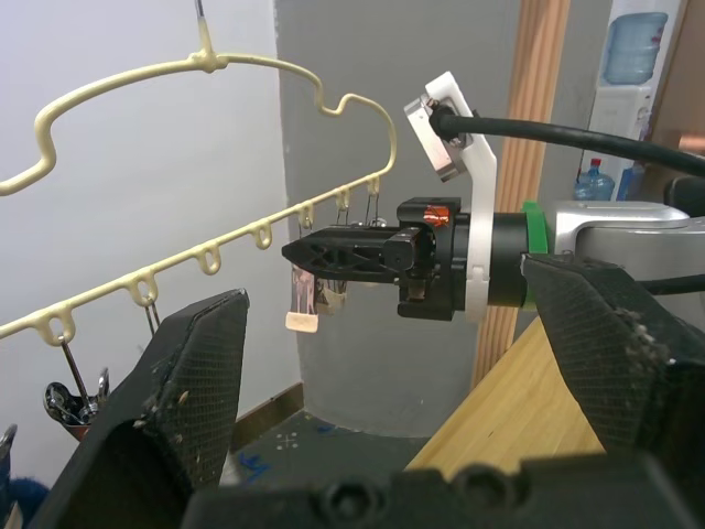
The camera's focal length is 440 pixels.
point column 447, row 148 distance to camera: 20.0 cm
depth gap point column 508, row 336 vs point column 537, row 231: 31.5 cm
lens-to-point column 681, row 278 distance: 16.5 cm
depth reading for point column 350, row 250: 21.1 cm
